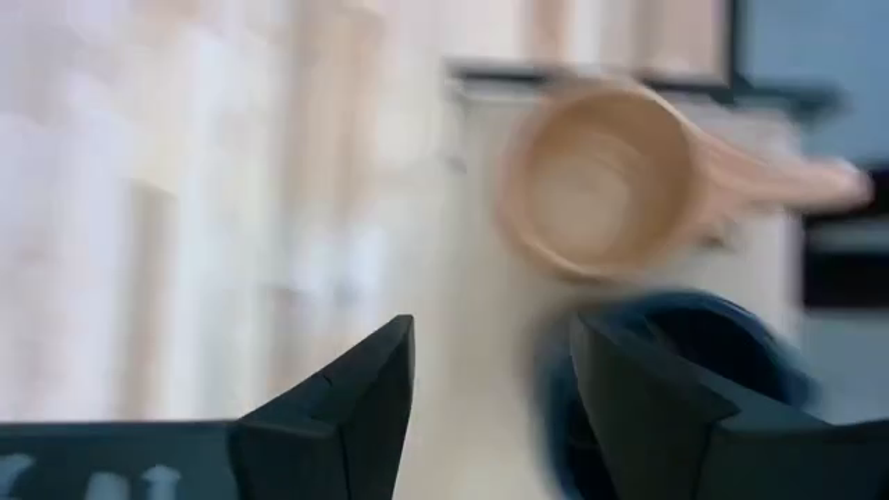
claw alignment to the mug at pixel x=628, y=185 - right: 82 millimeters / up: 10 millimeters
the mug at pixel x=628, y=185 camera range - 233 millimeters
